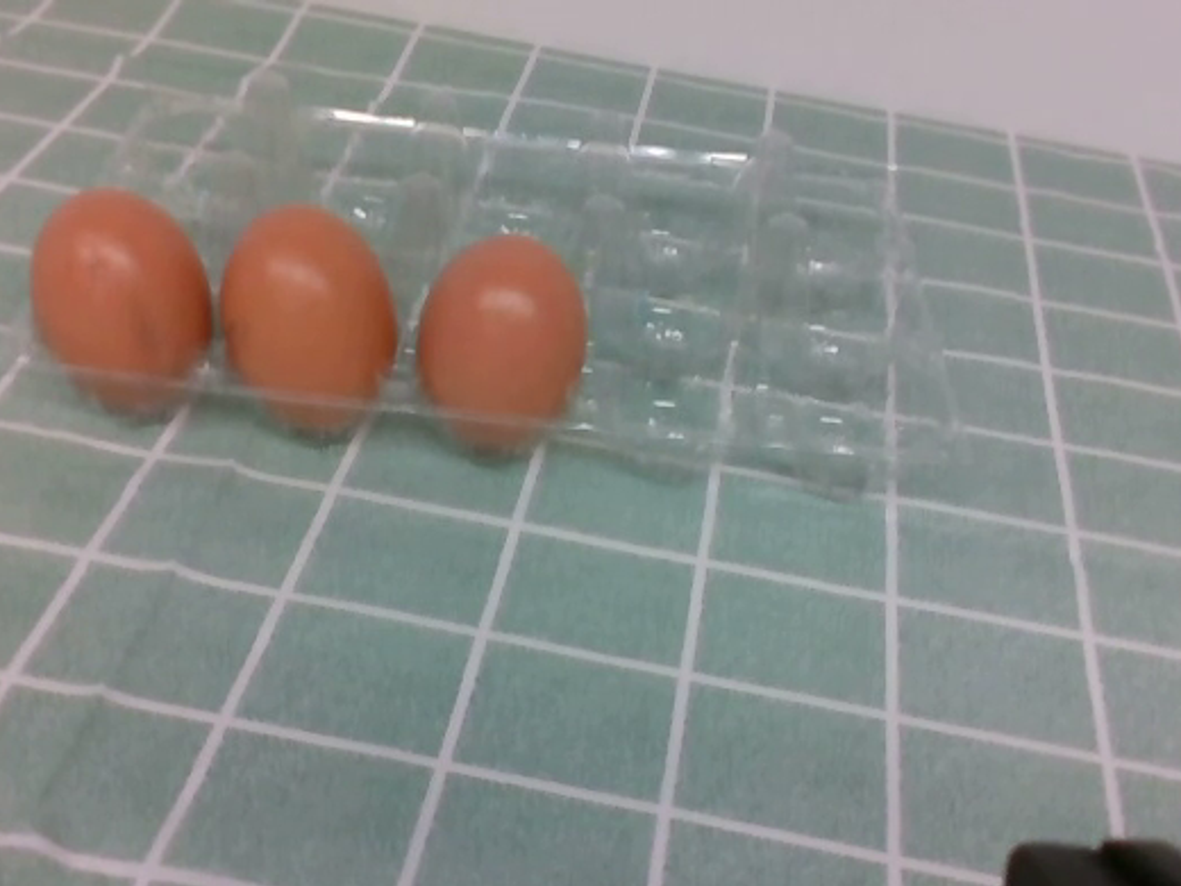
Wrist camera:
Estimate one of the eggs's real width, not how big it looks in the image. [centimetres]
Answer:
4.0 centimetres
